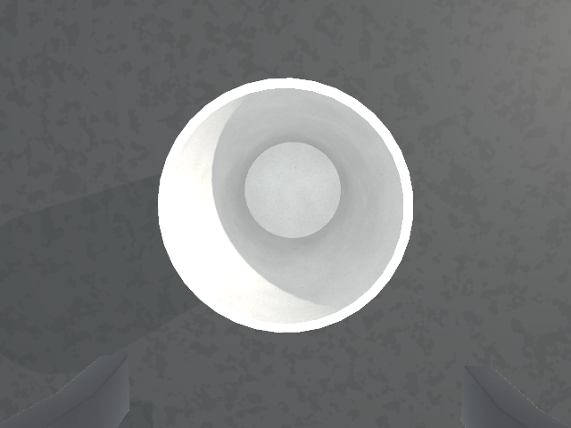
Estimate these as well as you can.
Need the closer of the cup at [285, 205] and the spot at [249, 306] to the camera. the spot at [249, 306]
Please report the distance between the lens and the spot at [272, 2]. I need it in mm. 241 mm
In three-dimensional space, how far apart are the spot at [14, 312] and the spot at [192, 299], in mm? 104 mm
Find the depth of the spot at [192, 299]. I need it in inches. 10.3 in
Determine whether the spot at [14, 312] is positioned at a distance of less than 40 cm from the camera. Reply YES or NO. YES
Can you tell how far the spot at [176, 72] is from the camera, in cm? 24.8 cm
